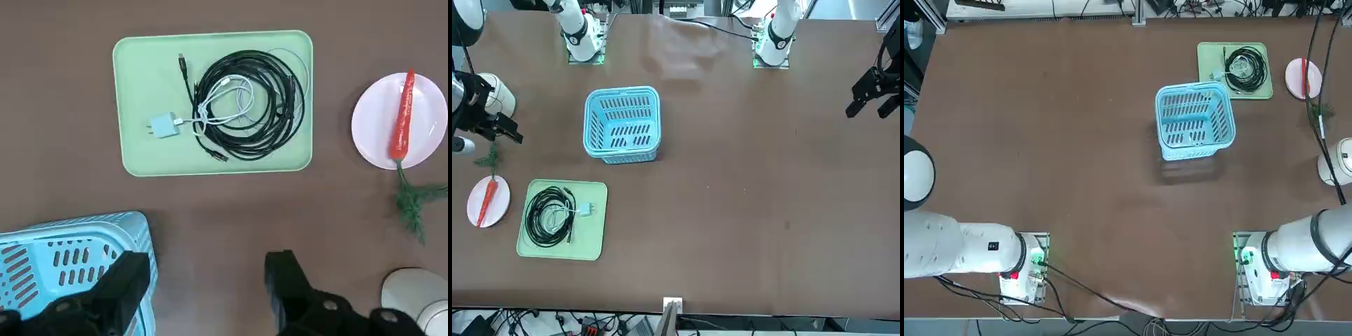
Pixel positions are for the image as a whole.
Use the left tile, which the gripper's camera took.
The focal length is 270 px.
What's the camera depth reading for the charger at (x=164, y=126) (millimetres)? A rough figure will do. Digits only.
=> 528
The toy carrot at (x=403, y=115) — depth (millimetres)? A rough figure will do. Digits only.
=> 511
Estimate the camera's range to point (x=89, y=151). (in millimetres) A rough figure will do. Digits only.
=> 547
Depth of point (x=36, y=138) from the viewer (millimetres)? A rough figure will do. Digits only.
=> 543
So is the pink plate at (x=371, y=133) further from the camera than 230 millimetres, would you say? Write 1 for yes and 0 for no.
=> 1
From where this photo was taken, how far away is the green tray at (x=141, y=70) (millimetres)? A rough figure will do. Digits only.
=> 522
What's the 3D distance the toy carrot at (x=403, y=115) to point (x=89, y=151) (millimetres)? A rough figure will do. Digits only.
=> 617
What's the camera's distance to point (x=115, y=209) (millimetres)? A rough figure will do. Digits only.
=> 566
